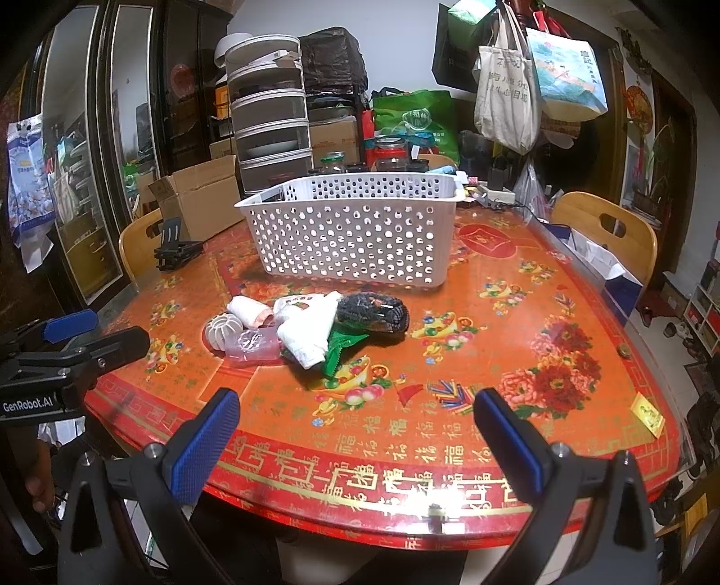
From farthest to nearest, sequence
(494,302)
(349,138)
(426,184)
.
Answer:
(349,138), (426,184), (494,302)

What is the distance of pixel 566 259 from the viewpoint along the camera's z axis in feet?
1.35

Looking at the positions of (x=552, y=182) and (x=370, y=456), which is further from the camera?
(x=552, y=182)

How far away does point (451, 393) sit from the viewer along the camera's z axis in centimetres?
22.4

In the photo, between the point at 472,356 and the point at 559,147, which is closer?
the point at 472,356

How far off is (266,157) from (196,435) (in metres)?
0.82

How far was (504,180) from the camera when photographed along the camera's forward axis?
0.70 meters

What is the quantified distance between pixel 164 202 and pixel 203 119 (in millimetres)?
882

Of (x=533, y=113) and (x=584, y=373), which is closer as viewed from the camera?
(x=584, y=373)

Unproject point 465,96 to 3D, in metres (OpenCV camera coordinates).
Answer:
(0.567, -1.105, 1.048)

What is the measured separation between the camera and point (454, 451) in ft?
0.59

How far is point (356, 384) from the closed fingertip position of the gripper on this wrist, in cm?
11.8

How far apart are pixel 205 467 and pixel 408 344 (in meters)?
0.23

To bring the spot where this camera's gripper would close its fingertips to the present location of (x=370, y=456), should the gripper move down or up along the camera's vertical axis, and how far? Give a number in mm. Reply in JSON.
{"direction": "down", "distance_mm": 74}

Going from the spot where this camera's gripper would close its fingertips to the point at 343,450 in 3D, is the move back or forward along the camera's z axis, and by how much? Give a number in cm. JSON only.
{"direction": "forward", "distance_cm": 6.2}

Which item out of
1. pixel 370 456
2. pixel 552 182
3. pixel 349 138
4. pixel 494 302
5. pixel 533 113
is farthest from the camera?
pixel 349 138

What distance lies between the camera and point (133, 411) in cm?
21.5

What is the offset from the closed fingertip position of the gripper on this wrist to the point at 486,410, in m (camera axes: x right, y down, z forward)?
(0.048, 0.002, -0.038)

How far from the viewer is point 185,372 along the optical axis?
265 millimetres

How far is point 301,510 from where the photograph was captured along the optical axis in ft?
0.49

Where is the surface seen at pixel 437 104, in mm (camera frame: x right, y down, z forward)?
(361, -914, 954)

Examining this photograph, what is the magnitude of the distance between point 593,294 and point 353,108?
115.6cm

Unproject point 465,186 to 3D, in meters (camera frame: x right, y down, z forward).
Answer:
(0.329, -0.369, 0.733)

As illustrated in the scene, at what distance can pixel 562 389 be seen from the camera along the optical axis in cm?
20.1

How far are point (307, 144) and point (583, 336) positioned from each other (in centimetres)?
85.8

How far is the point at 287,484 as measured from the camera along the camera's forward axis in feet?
0.55

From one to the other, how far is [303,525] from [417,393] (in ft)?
0.47
